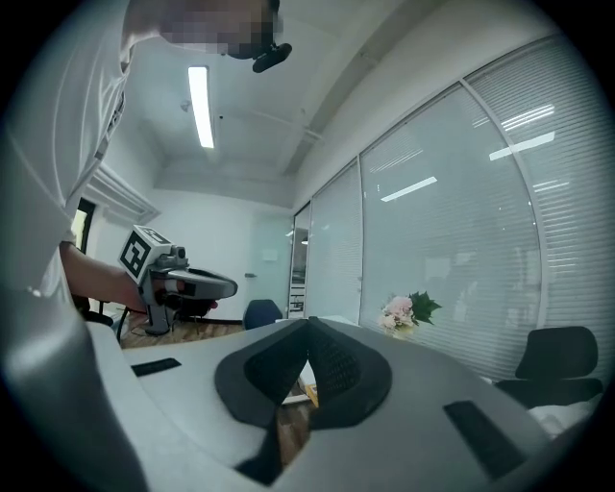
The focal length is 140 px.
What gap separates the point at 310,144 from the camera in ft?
7.783

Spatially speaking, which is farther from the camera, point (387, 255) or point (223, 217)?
point (223, 217)

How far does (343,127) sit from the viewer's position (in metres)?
1.528

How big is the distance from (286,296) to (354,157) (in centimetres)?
255.2

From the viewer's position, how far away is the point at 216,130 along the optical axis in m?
1.760

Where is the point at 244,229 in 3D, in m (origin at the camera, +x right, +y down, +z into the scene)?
(-1.203, -0.311, 2.581)

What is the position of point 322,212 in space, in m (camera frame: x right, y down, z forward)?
(0.176, -0.426, 1.843)

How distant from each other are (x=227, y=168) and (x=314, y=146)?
71.25 inches

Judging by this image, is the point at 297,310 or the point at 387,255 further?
the point at 297,310

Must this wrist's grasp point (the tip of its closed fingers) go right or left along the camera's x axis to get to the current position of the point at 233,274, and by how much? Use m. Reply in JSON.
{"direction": "left", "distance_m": 1.333}

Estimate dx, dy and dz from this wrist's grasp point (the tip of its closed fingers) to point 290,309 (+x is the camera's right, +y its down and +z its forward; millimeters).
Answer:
(-348, 1210, 2598)

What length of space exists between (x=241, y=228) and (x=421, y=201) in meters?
2.668

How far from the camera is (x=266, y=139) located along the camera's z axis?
2211mm

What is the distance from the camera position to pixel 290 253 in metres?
2.879

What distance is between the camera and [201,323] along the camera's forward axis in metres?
2.085

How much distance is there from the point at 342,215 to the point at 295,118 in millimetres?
1717

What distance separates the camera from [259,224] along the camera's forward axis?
2706 mm

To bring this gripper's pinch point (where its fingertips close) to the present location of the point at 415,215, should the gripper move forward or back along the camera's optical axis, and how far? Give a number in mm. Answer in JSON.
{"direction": "forward", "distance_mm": 641}

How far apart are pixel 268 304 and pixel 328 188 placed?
159.5cm

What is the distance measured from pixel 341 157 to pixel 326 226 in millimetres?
848

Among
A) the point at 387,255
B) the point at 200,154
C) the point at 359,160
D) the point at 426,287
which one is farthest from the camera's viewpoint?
the point at 200,154

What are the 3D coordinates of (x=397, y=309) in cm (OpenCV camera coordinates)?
(32.0, 23.2, 45.3)

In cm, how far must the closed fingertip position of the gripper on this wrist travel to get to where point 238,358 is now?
5.9

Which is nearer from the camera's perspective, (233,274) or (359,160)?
(359,160)

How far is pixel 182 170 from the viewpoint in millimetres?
2171

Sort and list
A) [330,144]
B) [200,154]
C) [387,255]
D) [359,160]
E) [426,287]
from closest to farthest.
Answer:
[426,287], [387,255], [359,160], [330,144], [200,154]

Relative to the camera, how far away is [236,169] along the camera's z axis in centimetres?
263.2
